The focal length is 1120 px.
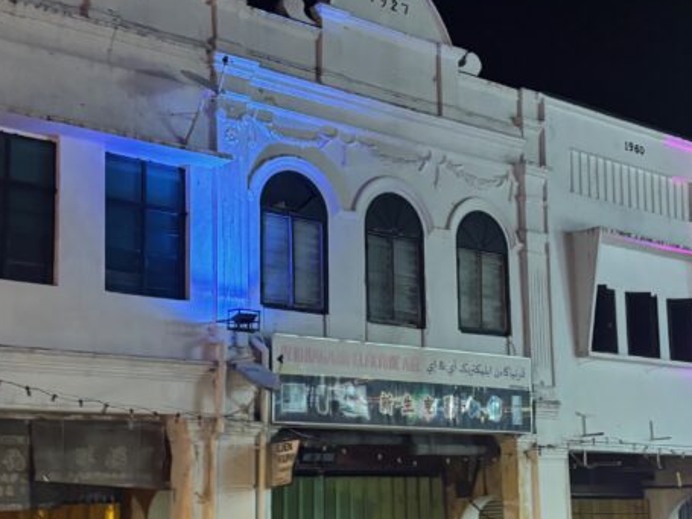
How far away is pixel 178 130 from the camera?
15.4 meters

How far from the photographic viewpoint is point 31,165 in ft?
46.7

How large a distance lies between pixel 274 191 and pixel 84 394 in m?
4.30

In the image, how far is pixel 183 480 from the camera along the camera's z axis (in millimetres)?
14456

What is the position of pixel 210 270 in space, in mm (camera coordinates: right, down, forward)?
(-1825, 152, 15212)

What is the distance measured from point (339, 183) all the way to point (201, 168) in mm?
2409

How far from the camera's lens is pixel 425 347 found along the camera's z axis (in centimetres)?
1711

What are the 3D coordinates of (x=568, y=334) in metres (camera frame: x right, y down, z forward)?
(3.86, 1.30, 19.30)

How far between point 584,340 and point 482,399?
2.89 meters

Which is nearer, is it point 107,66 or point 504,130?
point 107,66

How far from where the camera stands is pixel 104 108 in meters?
14.8

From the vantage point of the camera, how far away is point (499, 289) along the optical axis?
18.7 metres

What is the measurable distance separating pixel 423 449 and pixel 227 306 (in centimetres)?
413

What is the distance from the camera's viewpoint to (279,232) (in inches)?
641

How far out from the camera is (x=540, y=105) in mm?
19917

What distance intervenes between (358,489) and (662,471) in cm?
738

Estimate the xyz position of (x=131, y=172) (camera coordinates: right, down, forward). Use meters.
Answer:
(-2.84, -1.14, 15.04)

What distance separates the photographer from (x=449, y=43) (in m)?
19.0

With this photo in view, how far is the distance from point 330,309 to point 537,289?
4.31m

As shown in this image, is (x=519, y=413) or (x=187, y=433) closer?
(x=187, y=433)

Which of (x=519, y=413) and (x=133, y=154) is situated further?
(x=519, y=413)
